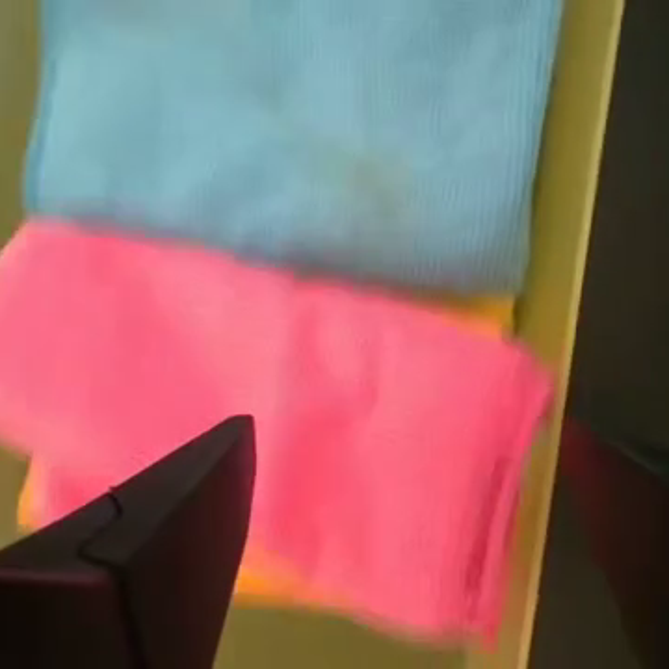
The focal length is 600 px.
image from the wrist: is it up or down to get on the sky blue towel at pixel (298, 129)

up

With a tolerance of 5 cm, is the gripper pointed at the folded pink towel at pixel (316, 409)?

yes

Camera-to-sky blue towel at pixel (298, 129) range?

17.2 cm

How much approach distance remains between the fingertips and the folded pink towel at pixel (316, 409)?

4.8 cm

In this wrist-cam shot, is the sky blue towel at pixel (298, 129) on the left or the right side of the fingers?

left

